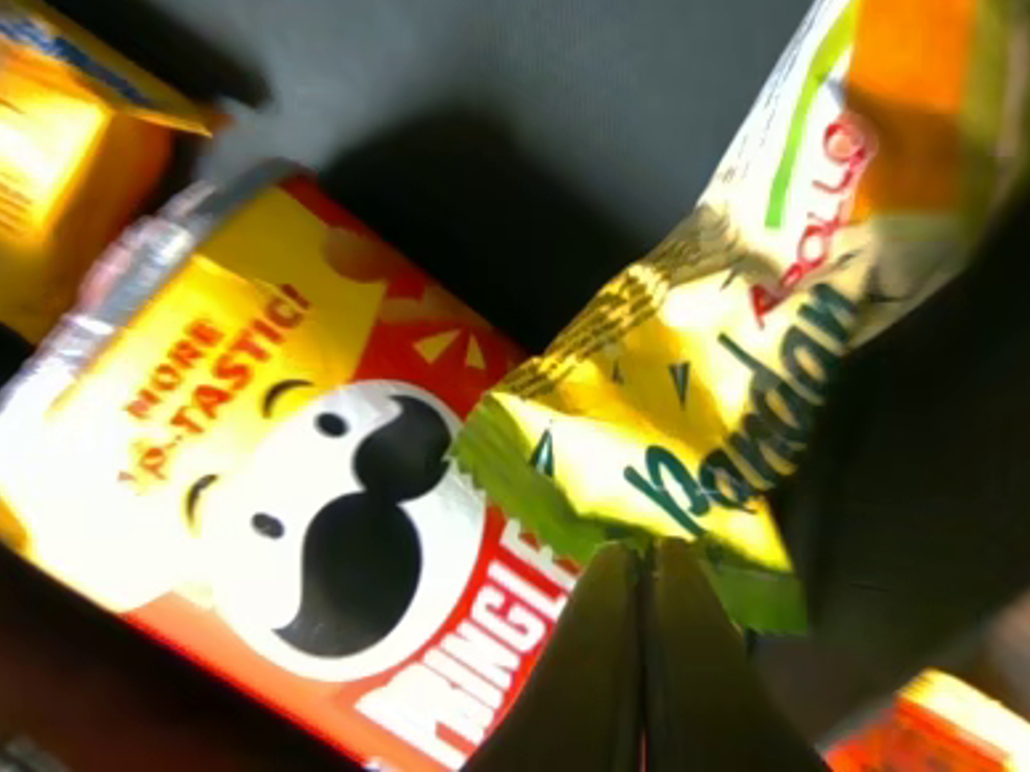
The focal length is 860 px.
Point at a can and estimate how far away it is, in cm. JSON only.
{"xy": [203, 465], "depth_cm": 10.3}
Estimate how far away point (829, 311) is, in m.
0.117
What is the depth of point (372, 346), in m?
0.115
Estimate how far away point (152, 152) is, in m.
0.149
